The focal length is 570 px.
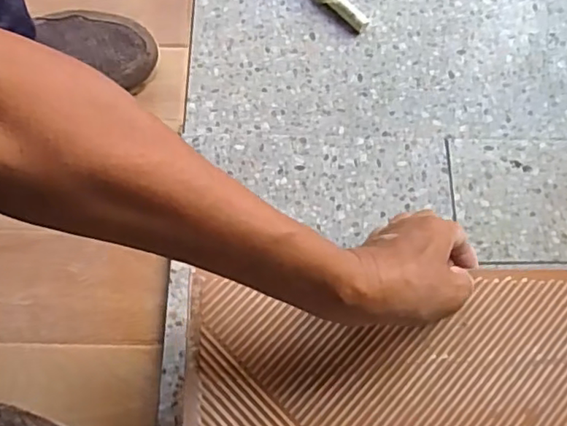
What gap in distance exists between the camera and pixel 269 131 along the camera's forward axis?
1.842ft

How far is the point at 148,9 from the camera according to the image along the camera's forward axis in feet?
1.970

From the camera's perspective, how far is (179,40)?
589 millimetres

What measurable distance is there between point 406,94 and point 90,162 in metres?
0.375

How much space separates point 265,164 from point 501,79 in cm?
26.5

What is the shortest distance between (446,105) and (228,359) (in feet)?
1.093

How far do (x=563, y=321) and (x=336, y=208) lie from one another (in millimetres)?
211

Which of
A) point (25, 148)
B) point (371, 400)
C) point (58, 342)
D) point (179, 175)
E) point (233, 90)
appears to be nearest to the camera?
point (25, 148)

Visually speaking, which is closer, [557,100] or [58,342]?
[58,342]

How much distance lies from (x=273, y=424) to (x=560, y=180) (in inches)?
13.83

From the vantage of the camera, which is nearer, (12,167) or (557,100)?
(12,167)

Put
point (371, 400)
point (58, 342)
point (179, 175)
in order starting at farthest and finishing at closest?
1. point (58, 342)
2. point (371, 400)
3. point (179, 175)

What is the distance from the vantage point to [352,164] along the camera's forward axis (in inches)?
21.57

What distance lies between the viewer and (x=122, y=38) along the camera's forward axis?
1.781 ft

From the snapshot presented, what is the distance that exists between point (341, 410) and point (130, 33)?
0.393 m

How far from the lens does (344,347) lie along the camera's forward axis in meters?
0.449

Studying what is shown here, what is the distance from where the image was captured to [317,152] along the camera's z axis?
0.550 meters

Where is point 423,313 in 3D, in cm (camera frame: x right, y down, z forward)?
(9.1, 6.4, 37.6)

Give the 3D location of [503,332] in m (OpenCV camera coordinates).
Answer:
(0.176, 0.094, 0.462)

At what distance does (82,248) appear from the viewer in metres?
0.532

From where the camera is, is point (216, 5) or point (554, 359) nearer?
point (554, 359)

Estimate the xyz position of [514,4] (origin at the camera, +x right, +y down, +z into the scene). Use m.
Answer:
(0.254, -0.229, 0.605)

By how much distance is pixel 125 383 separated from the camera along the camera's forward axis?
503mm
